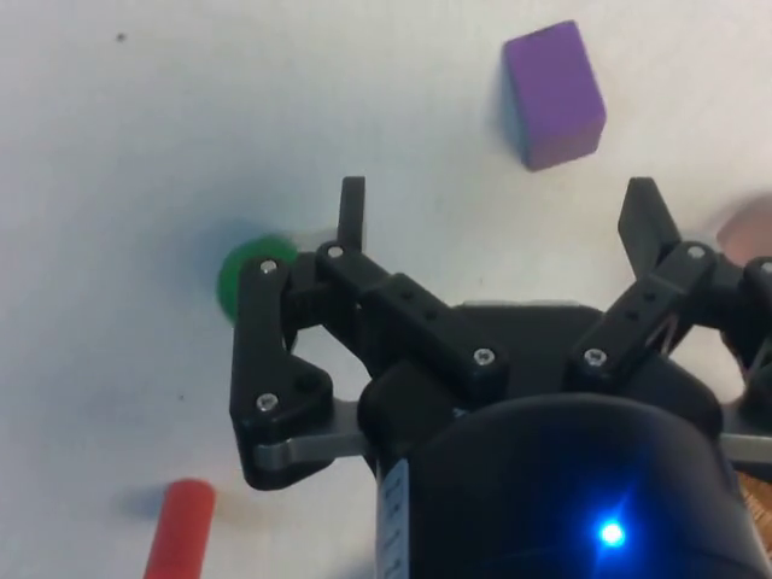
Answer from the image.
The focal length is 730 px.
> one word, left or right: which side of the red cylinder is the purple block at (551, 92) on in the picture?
right
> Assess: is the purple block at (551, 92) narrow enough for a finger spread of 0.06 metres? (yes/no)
yes
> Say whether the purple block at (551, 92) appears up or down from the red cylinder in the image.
up
